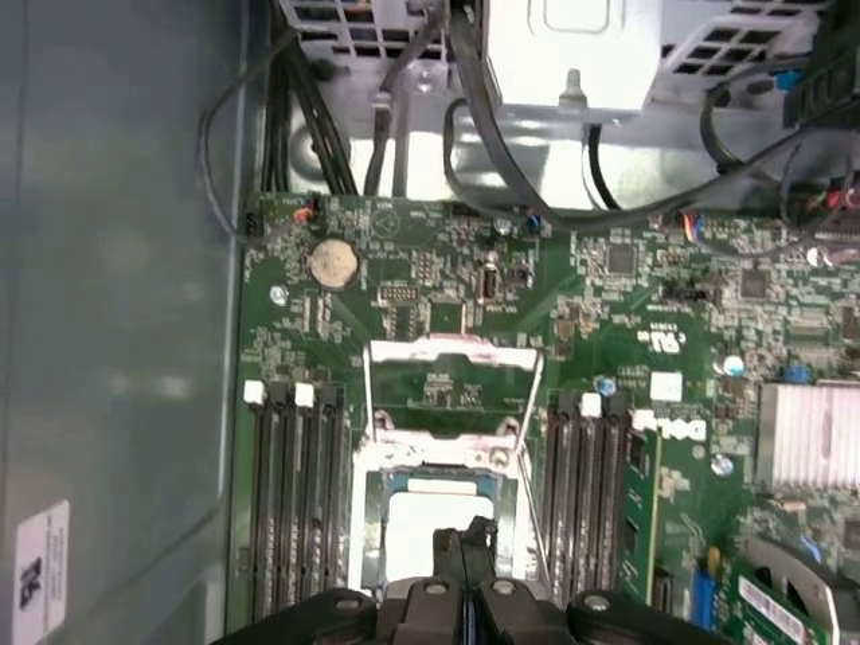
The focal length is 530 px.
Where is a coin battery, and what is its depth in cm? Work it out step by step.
Pixel: (335, 264)
Endpoints: (316, 245), (352, 281)
Size in the image = sqrt((352 - 316)^2 + (281 - 245)^2) = 51 px
Real size: about 2.2 cm
Distance from the camera = focal length * real size / size in the image = 530 * 2.2 / 51 = 22.9 cm
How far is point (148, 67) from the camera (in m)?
0.154
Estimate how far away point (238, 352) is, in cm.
23.0
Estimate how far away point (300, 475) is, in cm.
22.8
